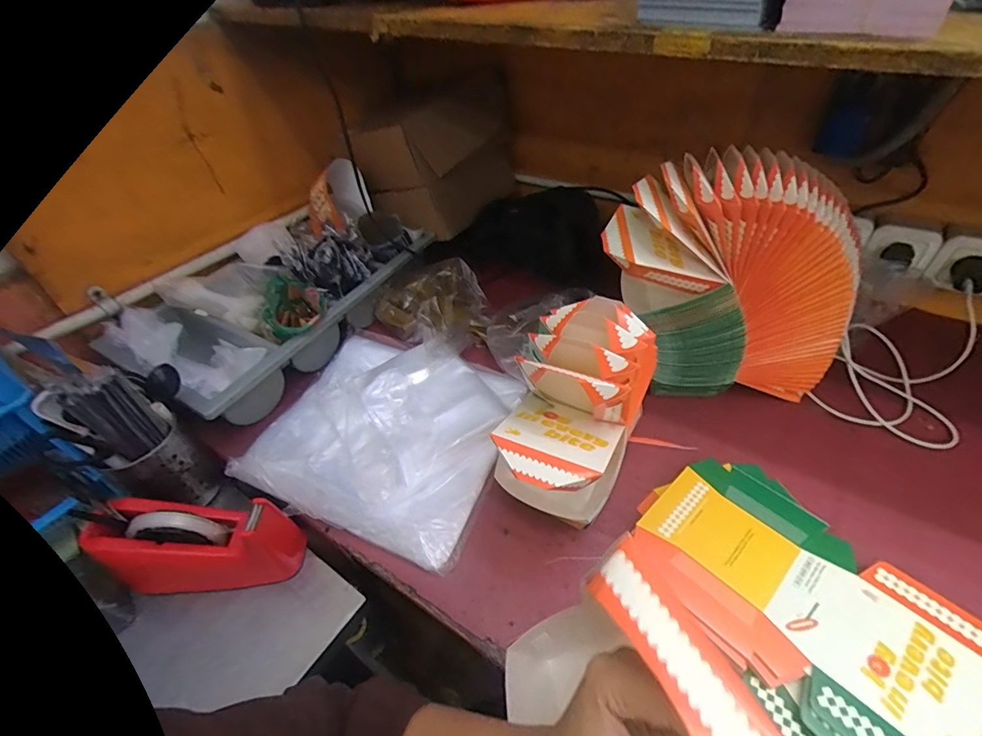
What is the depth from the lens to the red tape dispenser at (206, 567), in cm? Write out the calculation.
Edge pixels: (79, 546), (307, 546)
Actual size parallel to the image plane ≈ 26.1 cm
Size in the image = 307 - 79 = 228 px
Focal length ≈ 450 px
Depth = focal length × actual size / size in the image = 450 × 26.1 / 228 = 51.5 cm
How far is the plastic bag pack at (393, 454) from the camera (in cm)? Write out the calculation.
Edge pixels: (229, 461), (451, 563)
Actual size parallel to the image plane ≈ 33.4 cm
Size in the image = √((451 - 229)² + (563 - 461)²) = 244 px
Depth = focal length × actual size / size in the image = 450 × 33.4 / 244 = 61.6 cm
